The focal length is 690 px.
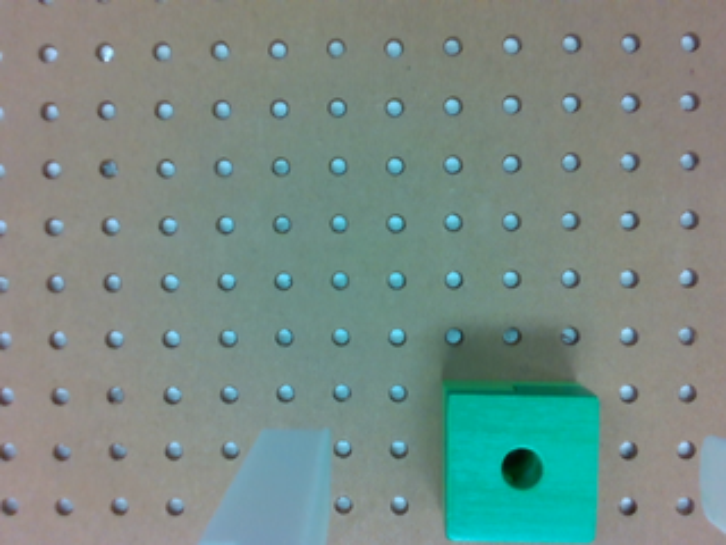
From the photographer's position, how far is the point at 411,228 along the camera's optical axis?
0.306m

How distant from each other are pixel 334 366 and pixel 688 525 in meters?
0.171

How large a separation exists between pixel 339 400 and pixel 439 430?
4.6 centimetres

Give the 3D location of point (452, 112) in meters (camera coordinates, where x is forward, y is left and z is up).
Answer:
(0.305, -0.038, 0.069)

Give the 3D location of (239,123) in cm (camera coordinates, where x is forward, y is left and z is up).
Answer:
(30.6, 5.5, 6.4)

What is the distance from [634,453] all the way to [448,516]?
9.2 centimetres

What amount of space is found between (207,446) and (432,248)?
134 mm

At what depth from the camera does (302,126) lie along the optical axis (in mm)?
305

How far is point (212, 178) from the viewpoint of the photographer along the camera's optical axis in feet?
1.007

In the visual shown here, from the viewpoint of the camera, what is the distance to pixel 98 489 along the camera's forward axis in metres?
0.315

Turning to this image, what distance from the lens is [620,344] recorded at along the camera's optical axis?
30.6 cm

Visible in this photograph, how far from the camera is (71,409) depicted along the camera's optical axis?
31.4 centimetres

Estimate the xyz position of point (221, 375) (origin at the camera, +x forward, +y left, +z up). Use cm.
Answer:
(31.1, 6.4, -4.7)

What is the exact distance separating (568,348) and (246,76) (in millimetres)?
185

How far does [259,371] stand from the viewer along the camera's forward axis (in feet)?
1.019

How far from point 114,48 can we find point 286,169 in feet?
0.298

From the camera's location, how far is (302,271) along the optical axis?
12.13 inches

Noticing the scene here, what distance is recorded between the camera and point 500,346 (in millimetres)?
308
